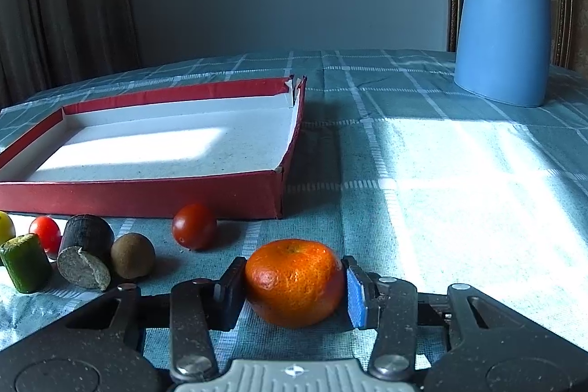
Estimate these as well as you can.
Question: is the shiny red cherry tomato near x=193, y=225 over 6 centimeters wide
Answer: No

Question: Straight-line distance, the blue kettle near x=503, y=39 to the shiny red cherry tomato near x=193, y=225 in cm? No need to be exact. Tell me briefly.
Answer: About 42 centimeters.

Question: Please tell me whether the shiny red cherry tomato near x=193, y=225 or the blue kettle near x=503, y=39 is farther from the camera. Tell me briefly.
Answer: The farther one is the blue kettle.

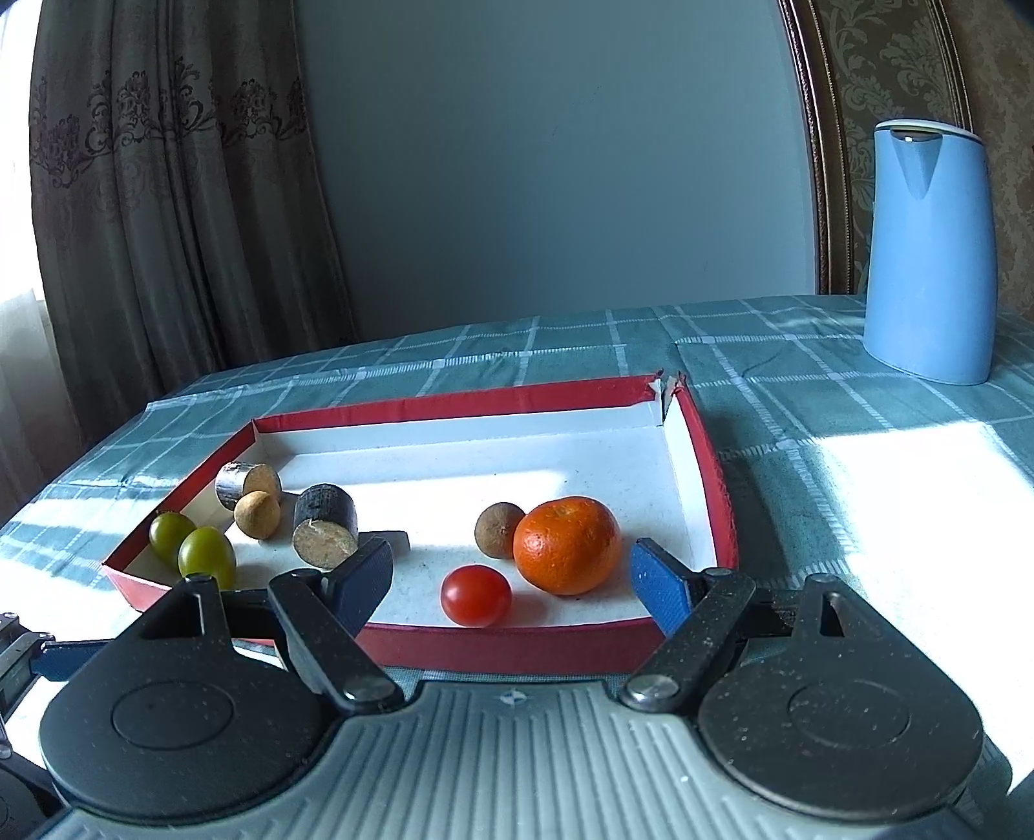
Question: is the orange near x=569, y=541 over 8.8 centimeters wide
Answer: No

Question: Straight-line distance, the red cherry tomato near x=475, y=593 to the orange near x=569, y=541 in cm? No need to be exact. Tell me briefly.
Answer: About 4 centimeters.

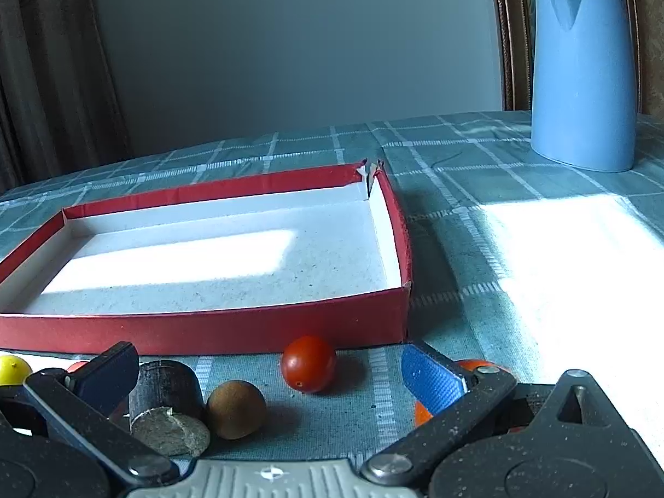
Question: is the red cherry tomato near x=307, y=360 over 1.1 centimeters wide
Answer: Yes

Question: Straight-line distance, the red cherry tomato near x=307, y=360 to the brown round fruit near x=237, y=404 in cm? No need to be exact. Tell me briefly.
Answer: About 4 centimeters.

